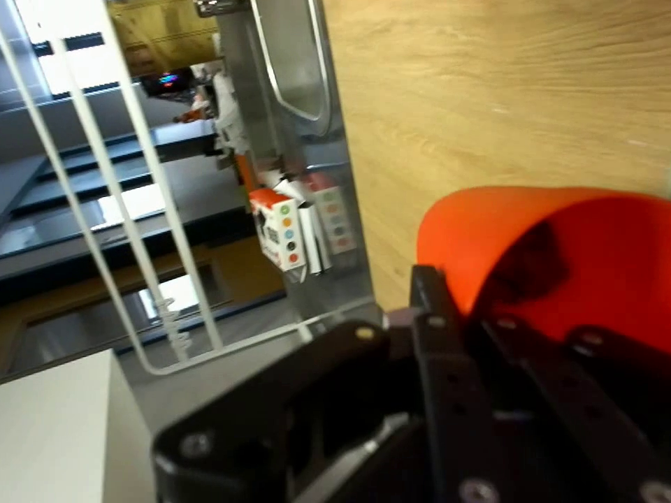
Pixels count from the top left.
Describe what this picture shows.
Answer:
A sideways view from a robot's or hand-held gripper shows its black jaws at a red-orange cup by a light wooden surface, with a white wire rack and a small box with coloured dots beyond.
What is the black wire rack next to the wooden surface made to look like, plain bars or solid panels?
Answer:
The wire rack is white, not black, and it has plain bars.
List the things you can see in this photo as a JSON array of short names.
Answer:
["red-orange cup", "black gripper", "wooden surface", "white wire rack", "white and red box with coloured dots", "shiny metal surface", "white block-shaped object"]
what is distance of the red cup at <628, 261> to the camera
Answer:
0.181 m, roughly.
